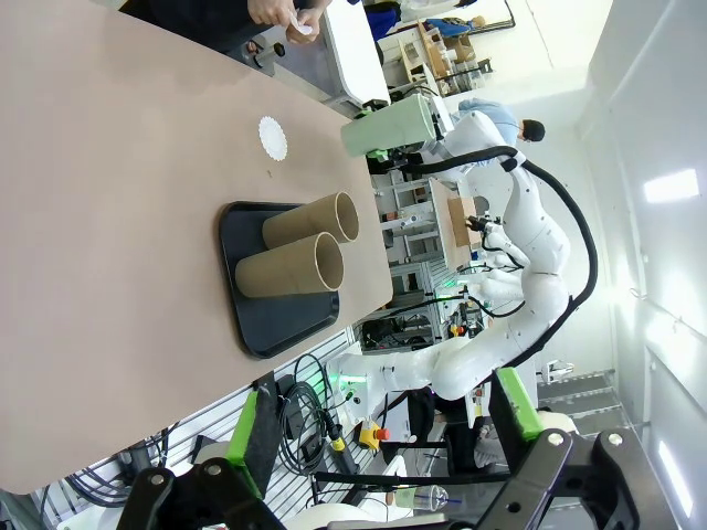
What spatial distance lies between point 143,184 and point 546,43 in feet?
17.026

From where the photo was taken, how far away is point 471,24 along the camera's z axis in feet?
13.741

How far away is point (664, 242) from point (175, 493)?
3.753m

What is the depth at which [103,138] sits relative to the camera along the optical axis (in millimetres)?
414

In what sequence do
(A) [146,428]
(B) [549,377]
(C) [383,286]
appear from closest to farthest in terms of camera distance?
(A) [146,428]
(C) [383,286]
(B) [549,377]

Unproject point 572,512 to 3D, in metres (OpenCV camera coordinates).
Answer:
(1.985, 2.249, 2.775)

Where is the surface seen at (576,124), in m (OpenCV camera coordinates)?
(2.702, -1.768, 4.166)

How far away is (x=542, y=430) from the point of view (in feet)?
0.302

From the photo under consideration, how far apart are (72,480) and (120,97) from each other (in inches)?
20.55

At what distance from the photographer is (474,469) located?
2976 millimetres

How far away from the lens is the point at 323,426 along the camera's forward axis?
1.005 meters

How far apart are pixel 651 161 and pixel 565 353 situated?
3131mm

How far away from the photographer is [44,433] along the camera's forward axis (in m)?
0.289

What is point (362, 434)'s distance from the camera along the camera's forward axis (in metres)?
1.170

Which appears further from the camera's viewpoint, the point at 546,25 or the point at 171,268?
the point at 546,25

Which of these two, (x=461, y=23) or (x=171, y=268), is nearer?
(x=171, y=268)

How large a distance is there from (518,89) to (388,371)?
3591mm

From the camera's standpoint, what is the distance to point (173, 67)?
1.762ft

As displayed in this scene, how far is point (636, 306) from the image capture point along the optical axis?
3554mm

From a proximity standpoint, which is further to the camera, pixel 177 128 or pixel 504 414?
pixel 177 128

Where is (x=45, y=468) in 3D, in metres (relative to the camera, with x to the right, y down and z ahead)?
(-0.316, 0.204, 0.276)

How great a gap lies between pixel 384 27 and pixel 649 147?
2.506 m

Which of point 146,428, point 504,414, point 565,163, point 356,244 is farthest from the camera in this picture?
point 565,163
